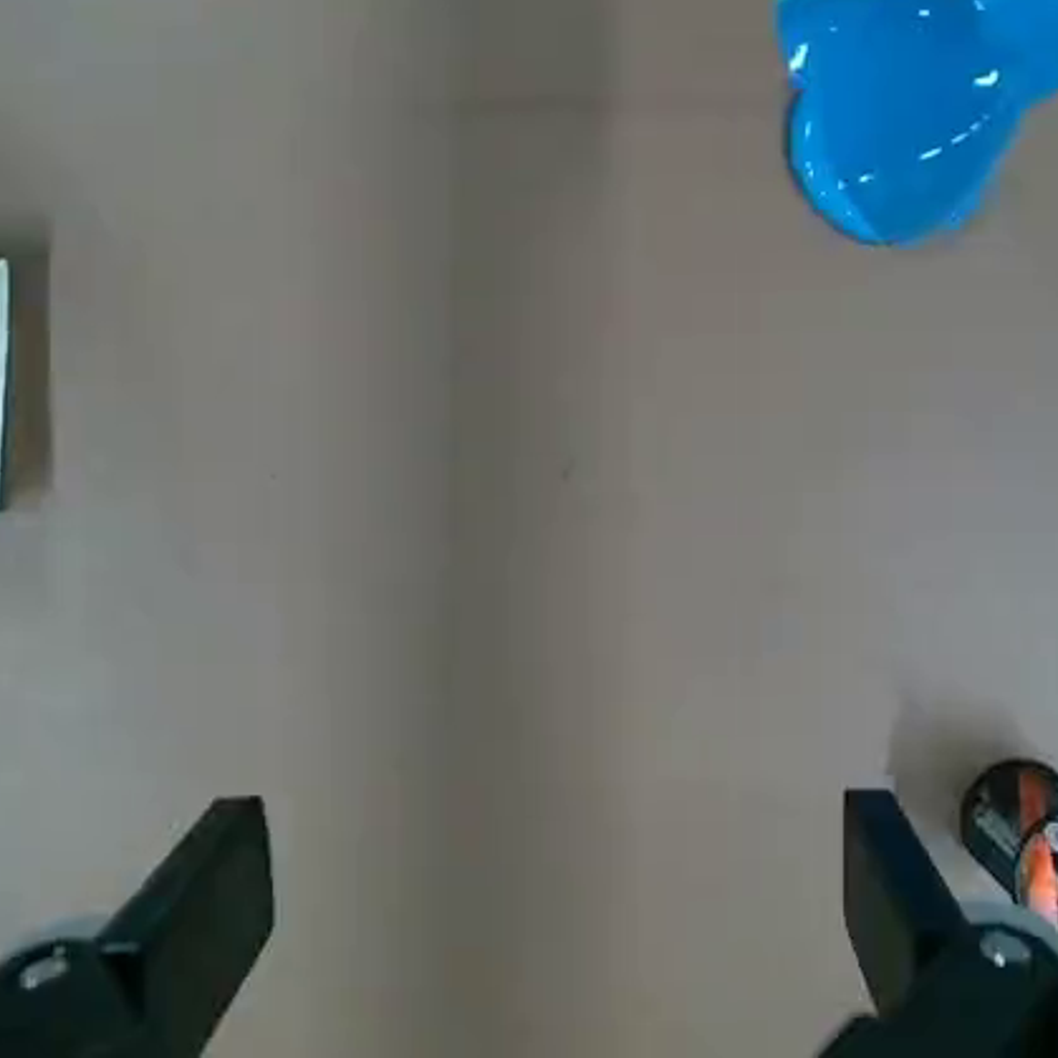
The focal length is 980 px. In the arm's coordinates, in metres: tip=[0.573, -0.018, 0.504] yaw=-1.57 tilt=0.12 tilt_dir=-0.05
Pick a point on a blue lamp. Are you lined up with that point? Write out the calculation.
Blue lamp: pixel (915, 61)
Where the gripper would land: (604, 542)
Gap right in the picture ≈ 0.112 m
Gap up in the picture ≈ 0.192 m
Picture right, in the arm's axes = (cos(yaw), sin(yaw)) = (cos(-1.57), sin(-1.57)) = (0.001, -1.000)
Picture up, in the arm's axes = (-sin(yaw), cos(yaw)) = (1.000, 0.001)
Move = gap right · picture right + gap up · picture up = 0.112 · (0.001, -1.000) + 0.192 · (1.000, 0.001) = (0.192, -0.112) m
Goal = tip + move = (0.573, -0.018) + (0.192, -0.112) = (0.765, -0.130) m
Distance to move = √(0.192² + (-0.112)²) = 0.222 m
Lined up (within 0.02 m)? 0.222 ≥ 0.02, so no
